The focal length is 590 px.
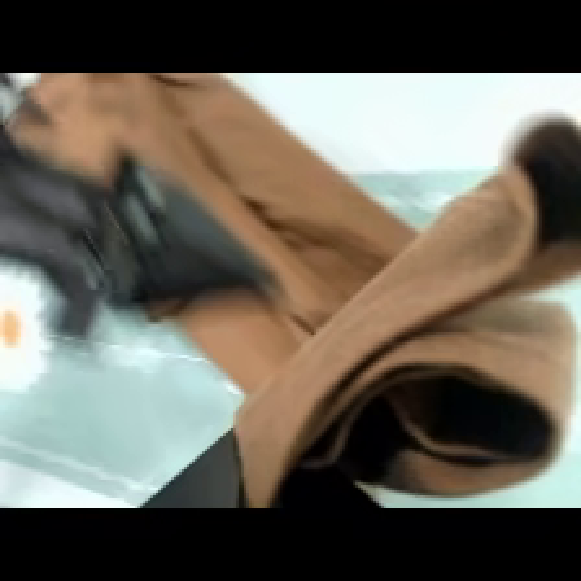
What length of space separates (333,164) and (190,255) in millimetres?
111

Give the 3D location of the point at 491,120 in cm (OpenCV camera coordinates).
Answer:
(13.7, -11.6, 34.2)

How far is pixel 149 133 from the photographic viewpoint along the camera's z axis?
40.6cm

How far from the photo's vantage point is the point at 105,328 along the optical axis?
51.2 cm

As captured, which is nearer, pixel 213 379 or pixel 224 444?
pixel 224 444

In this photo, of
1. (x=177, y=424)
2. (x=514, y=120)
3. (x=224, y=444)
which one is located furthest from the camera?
(x=177, y=424)

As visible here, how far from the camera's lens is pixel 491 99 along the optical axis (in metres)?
0.341

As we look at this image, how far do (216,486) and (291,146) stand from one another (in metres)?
0.295

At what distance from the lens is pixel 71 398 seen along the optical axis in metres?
0.548

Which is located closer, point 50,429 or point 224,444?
point 224,444

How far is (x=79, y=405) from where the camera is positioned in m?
0.543

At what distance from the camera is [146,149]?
40.7cm

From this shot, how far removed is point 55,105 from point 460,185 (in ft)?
1.041

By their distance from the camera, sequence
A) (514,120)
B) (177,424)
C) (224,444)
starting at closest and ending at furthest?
(224,444)
(514,120)
(177,424)

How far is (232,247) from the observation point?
1.241 ft

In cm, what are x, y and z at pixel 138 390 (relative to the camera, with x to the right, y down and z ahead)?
(-9.6, 5.7, 50.1)

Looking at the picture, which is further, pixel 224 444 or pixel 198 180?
pixel 198 180

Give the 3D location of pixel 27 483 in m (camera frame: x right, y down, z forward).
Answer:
(-0.220, 0.158, 0.583)

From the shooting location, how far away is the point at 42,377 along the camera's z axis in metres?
0.568

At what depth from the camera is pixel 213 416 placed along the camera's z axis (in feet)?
1.485

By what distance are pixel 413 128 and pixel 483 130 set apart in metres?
0.041

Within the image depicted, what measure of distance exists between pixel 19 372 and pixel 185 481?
0.488m

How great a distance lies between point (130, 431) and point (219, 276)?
191mm
